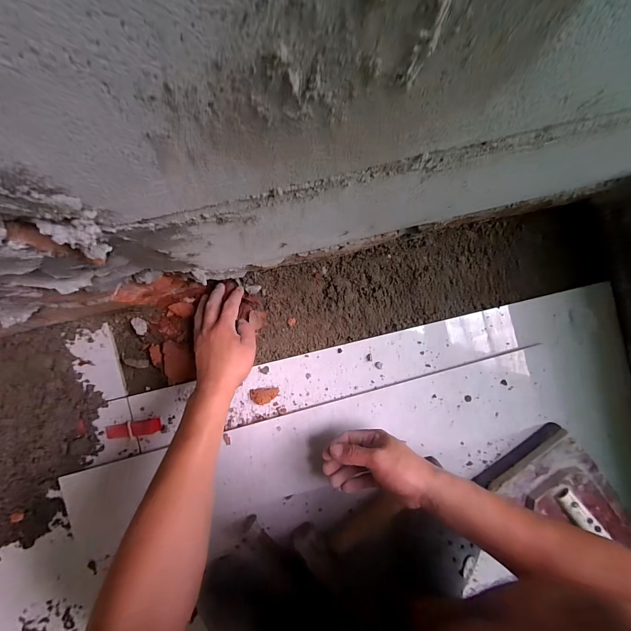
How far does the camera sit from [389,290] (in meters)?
0.496

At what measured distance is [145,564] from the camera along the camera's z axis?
270mm

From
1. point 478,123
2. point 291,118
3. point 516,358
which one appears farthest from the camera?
point 516,358

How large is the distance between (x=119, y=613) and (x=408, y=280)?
0.500 meters

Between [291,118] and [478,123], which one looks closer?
[291,118]

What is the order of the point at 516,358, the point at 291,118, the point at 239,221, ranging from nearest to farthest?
the point at 291,118, the point at 239,221, the point at 516,358

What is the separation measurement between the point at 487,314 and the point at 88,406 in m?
0.658

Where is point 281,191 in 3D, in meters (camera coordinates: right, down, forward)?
(-0.021, -0.078, 0.187)

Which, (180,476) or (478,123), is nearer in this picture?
(478,123)

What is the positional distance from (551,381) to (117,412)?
70.3 centimetres

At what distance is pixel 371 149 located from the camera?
0.164 metres

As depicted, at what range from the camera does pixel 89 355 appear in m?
0.485

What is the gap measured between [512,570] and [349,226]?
416 millimetres

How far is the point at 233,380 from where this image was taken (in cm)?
39.3

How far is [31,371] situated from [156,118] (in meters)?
0.543

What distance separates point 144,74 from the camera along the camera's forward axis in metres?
0.087

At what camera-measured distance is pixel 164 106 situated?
0.332 feet

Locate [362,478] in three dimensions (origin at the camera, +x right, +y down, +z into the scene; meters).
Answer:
(0.068, 0.238, 0.439)

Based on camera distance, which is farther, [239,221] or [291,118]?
[239,221]

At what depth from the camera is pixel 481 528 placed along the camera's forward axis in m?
0.331

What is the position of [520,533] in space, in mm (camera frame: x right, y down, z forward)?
(214, 228, 314)

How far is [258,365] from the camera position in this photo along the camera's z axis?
48.9 centimetres

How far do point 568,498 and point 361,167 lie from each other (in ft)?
1.807
